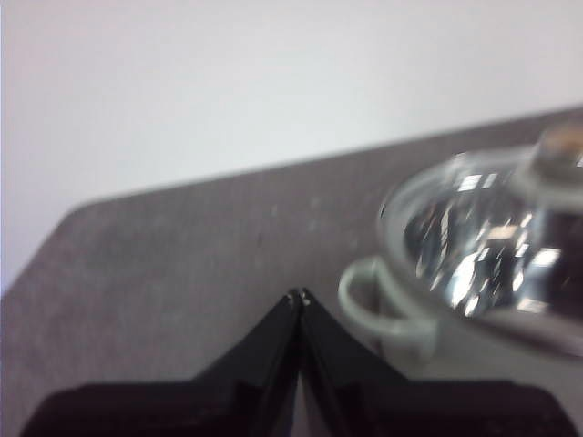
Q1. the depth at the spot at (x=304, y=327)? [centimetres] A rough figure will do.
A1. ~10cm

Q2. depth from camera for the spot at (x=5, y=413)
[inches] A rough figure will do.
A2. ~15in

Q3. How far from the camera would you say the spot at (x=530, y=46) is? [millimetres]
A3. ~775mm

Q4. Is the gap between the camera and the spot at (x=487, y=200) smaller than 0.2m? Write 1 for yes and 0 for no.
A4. 0

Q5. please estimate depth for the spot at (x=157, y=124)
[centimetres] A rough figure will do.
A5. ~74cm

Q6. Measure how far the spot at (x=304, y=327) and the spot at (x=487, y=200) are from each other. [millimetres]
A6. ~299mm

